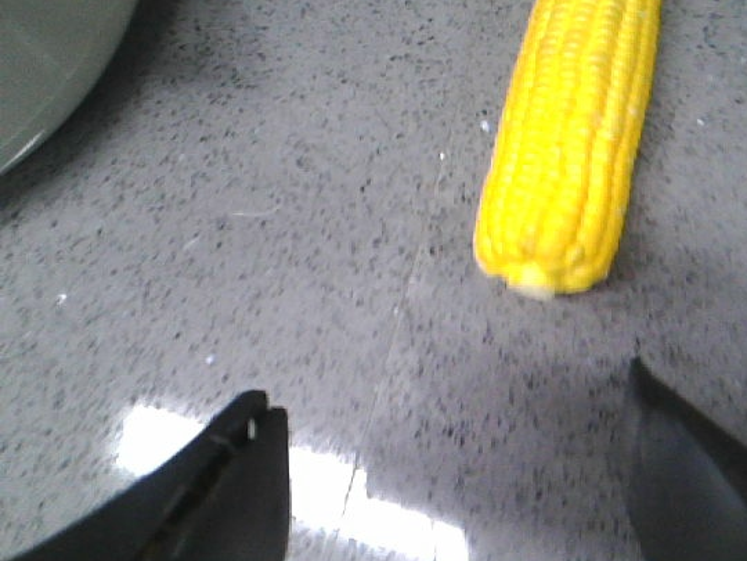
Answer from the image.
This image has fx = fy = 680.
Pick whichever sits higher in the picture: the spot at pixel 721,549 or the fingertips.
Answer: the fingertips
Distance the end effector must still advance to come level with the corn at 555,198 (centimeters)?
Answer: approx. 11.0 cm
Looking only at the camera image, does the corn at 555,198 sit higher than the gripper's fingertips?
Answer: yes
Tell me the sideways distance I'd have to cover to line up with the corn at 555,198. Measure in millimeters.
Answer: 33 mm to the right
